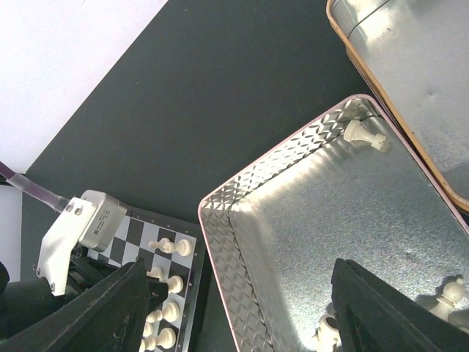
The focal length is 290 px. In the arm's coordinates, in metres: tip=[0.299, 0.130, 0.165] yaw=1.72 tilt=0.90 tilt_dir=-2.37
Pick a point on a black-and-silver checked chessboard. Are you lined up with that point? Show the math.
Black-and-silver checked chessboard: pixel (142, 226)
Spot straight below the gripper: (361, 259)
Error right in the picture ~ -0.257 m
Error up in the picture ~ 0.034 m
Picture right, in the arm's axes = (cos(yaw), sin(yaw)) = (cos(1.72), sin(1.72)) = (-0.149, 0.989)
Picture up, in the arm's axes = (-sin(yaw), cos(yaw)) = (-0.989, -0.149)
Move = error right * picture right + error up * picture up = -0.257 * (-0.149, 0.989) + 0.034 * (-0.989, -0.149) = (0.005, -0.259) m
Target = tip + move = (0.299, 0.130) + (0.005, -0.259) = (0.304, -0.129) m
Length of the move = sqrt(0.005**2 + (-0.259)**2) = 0.259 m
Lined up (within 0.02 m)? 0.259 >= 0.02, so no
